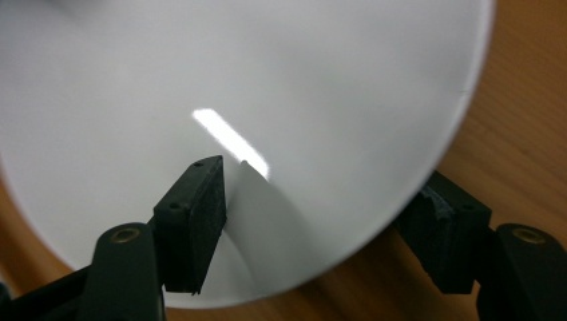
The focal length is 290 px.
Relative to the camera, the tray at column 355, row 115 sits at a depth of 8.6 cm.
The depth of the plate at column 234, row 66 is 9.9 cm.
In camera coordinates, pixel column 313, row 142 has a depth of 8.9 cm.
A straight line from pixel column 313, row 142 to the tray at column 355, row 115 would be 1.5 cm long.
Pixel column 187, row 282 has a depth from the camera of 6.7 cm.
The depth at pixel column 174, row 126 is 10.2 cm.
